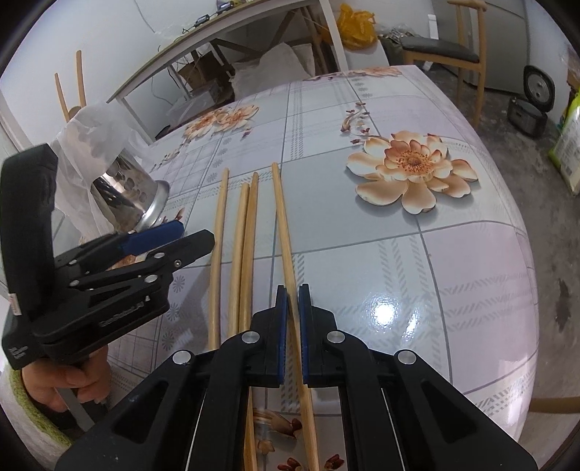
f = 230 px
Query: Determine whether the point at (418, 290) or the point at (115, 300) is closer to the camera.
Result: point at (115, 300)
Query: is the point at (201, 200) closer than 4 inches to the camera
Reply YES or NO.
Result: NO
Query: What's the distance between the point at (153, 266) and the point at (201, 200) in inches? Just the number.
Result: 4.9
